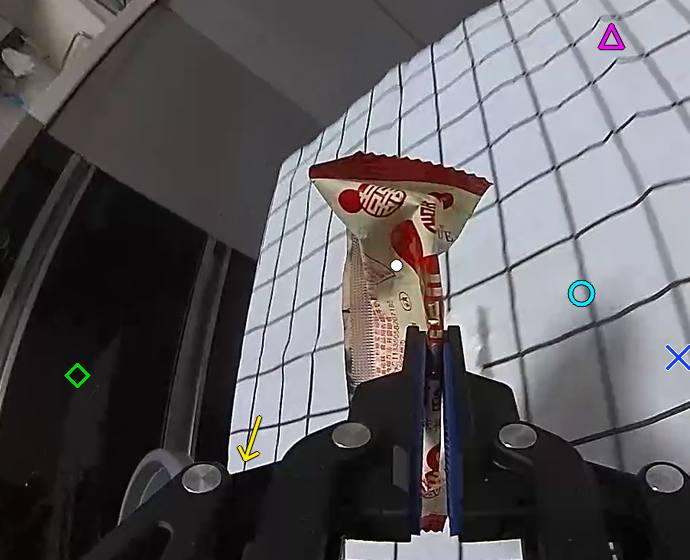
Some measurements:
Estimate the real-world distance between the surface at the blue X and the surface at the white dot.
11.4 cm
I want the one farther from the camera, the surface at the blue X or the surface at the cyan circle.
the surface at the cyan circle
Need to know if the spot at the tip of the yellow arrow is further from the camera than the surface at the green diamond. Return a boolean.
false
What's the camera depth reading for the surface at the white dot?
12.8 cm
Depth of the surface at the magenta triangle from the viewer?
22.6 cm
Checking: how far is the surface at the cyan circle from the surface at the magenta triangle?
17.2 cm
